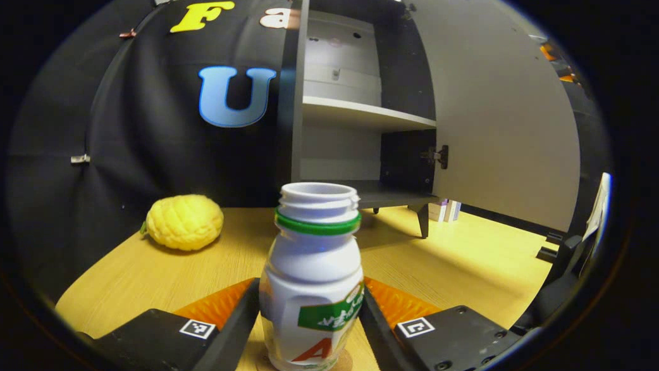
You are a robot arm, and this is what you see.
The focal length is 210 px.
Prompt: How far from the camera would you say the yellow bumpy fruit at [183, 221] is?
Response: 31.5 centimeters

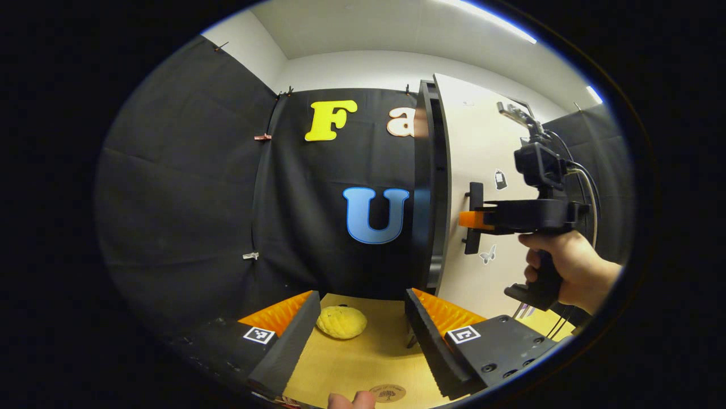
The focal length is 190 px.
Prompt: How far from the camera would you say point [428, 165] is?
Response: 40.5 centimeters

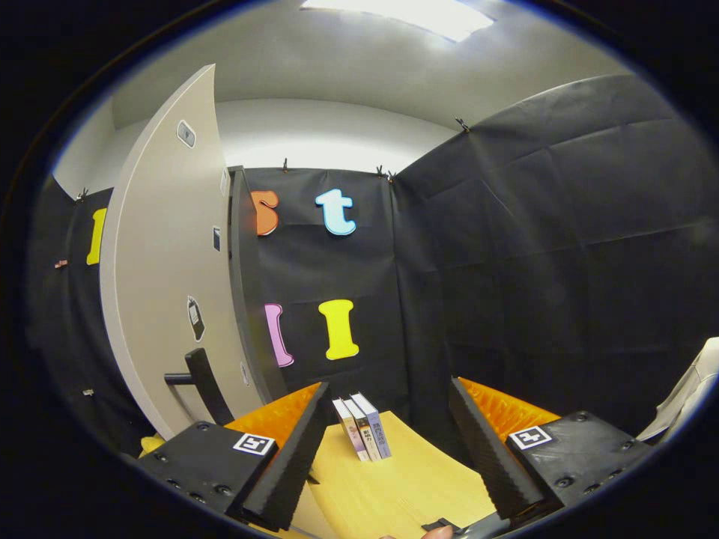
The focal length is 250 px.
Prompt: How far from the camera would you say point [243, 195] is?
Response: 42.2 centimeters

